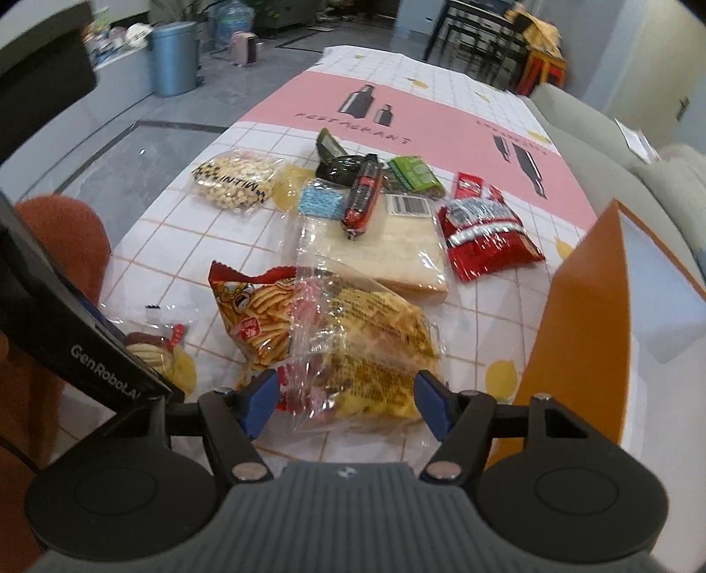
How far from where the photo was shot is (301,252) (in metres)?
0.231

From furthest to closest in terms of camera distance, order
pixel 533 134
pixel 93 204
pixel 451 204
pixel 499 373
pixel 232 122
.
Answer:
pixel 232 122, pixel 93 204, pixel 533 134, pixel 451 204, pixel 499 373

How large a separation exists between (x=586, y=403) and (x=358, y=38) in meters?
3.751

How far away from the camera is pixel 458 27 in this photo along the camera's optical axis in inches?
103.68

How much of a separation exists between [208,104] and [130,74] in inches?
19.49

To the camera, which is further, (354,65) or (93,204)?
(93,204)

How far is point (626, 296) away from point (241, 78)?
197.4 centimetres

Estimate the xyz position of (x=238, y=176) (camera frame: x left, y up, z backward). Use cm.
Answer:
(10.2, 11.2, -27.9)

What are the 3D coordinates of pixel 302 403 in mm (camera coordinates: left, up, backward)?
(22, -50, -151)

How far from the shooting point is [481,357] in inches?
9.32

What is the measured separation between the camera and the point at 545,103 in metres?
0.827

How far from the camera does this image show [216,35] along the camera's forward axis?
1.770 metres

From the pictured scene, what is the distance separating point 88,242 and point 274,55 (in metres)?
2.348

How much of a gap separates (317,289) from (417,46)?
4.039 metres

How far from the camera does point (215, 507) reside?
45mm

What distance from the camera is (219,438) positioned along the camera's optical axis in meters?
0.066

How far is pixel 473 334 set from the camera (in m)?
0.248

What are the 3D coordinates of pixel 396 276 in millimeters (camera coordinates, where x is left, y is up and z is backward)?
(-34, 15, -235)

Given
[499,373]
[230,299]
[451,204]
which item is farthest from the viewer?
[451,204]

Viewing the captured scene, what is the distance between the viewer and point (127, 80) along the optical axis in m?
1.070

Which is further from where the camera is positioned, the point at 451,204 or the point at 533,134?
the point at 533,134

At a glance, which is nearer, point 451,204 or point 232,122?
point 451,204

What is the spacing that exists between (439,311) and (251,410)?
192 mm
